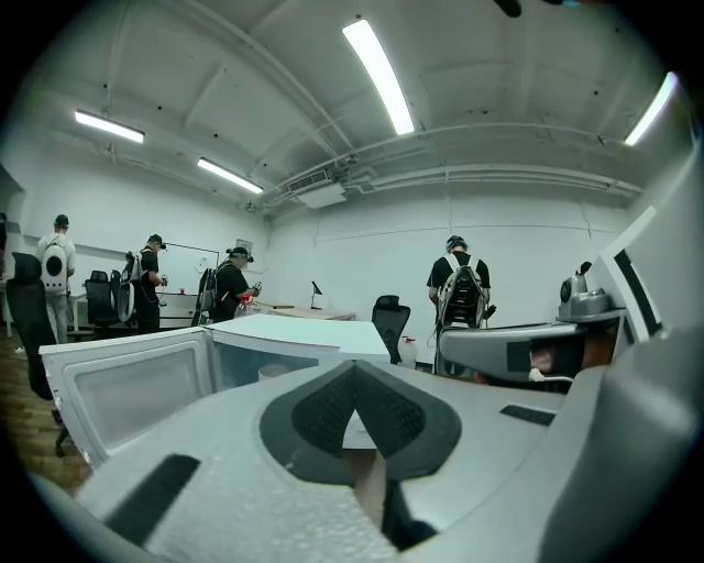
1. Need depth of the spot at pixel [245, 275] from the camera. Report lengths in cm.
Roughly 388 cm.
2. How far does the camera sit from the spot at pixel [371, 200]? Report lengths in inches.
Roughly 122 in.
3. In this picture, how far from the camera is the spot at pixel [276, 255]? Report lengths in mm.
Roughly 4151 mm.
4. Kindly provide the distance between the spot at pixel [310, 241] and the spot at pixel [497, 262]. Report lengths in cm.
Roughly 358 cm.
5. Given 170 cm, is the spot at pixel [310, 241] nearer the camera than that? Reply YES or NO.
NO.
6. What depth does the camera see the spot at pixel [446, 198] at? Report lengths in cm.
Roughly 244 cm.
